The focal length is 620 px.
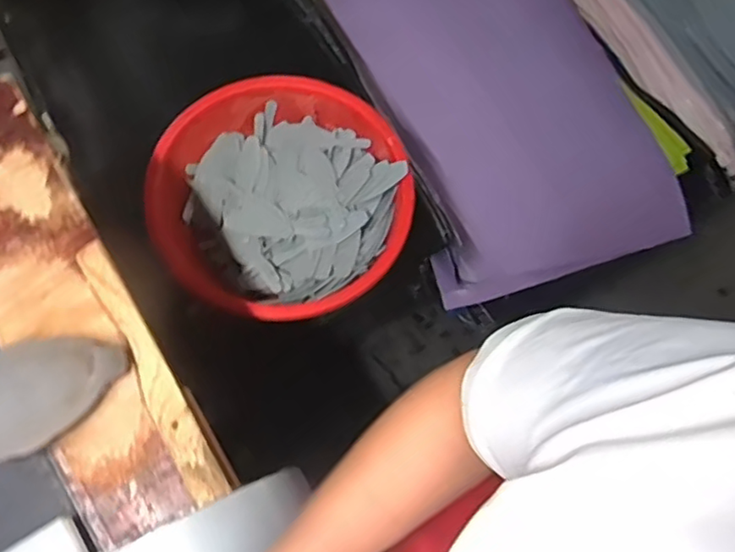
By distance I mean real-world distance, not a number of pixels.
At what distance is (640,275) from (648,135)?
38.4 centimetres

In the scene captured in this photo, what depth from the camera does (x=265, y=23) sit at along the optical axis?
1.20 meters

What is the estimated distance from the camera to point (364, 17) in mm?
1620

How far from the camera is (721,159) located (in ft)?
4.75

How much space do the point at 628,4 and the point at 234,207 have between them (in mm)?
1076

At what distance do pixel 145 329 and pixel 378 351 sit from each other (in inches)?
35.80

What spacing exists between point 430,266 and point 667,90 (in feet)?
2.41

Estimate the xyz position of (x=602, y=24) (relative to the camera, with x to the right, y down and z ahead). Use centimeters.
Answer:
(58.9, -63.3, 160.6)

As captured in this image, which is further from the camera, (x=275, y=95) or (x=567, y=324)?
(x=275, y=95)

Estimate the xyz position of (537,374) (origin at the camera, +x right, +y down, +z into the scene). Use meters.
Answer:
(0.088, 0.051, 0.332)

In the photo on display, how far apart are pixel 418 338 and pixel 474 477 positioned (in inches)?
41.66

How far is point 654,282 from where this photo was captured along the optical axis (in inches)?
63.99

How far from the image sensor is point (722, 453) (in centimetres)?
21.3

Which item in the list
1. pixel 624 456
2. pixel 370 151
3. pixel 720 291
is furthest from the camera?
pixel 720 291

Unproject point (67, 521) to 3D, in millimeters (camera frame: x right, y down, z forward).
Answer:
(-239, 195, 482)

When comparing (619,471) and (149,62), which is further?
(149,62)

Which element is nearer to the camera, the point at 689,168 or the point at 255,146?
the point at 255,146

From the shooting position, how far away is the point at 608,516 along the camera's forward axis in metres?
0.24

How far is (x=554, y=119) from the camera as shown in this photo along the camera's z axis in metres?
1.56

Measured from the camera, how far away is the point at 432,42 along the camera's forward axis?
1603 mm

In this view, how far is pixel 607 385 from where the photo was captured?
26.9 cm

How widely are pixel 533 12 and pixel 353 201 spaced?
792 mm

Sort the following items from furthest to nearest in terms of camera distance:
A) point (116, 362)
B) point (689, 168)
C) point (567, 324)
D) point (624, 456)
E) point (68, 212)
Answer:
1. point (689, 168)
2. point (68, 212)
3. point (116, 362)
4. point (567, 324)
5. point (624, 456)
